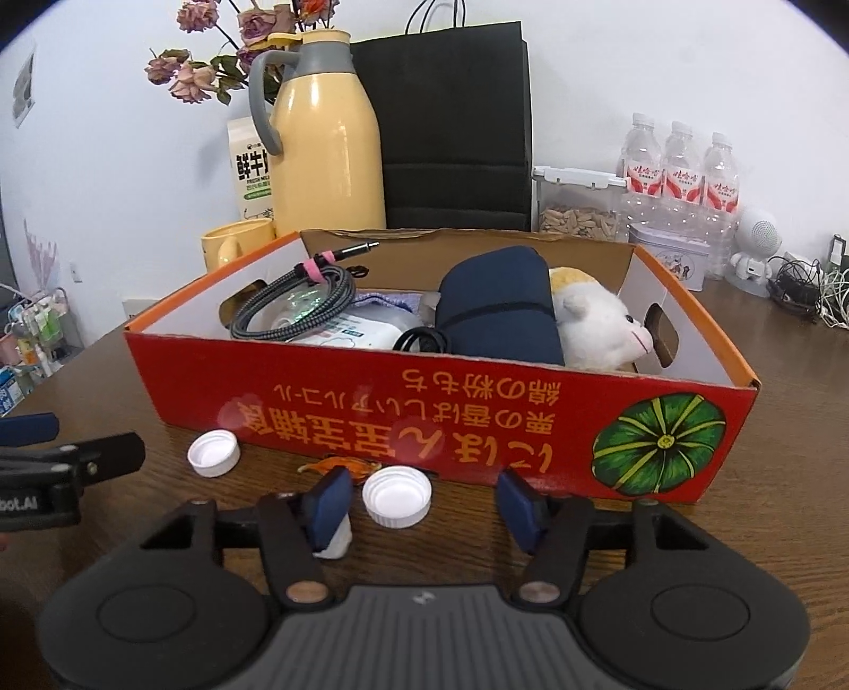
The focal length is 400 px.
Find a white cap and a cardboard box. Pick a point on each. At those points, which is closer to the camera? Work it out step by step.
White cap: pixel (396, 494), depth ≈ 16.5 cm
Cardboard box: pixel (658, 427), depth ≈ 13.5 cm
Comparison: 13.5 < 16.5
Closer to the camera: cardboard box
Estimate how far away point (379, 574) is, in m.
0.143
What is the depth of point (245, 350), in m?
0.161
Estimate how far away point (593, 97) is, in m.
0.422
